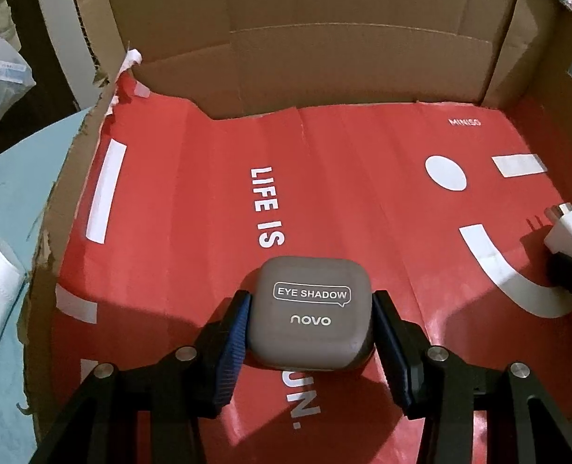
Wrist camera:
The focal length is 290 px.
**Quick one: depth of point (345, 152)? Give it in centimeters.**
Approximately 18 centimeters.

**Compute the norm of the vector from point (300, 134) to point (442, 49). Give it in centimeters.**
Approximately 13 centimeters.

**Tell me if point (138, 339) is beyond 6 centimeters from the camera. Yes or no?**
Yes

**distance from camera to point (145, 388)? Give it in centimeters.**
About 7 centimeters.

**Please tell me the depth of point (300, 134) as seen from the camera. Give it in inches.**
Estimated at 7 inches.

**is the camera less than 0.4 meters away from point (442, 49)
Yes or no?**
Yes

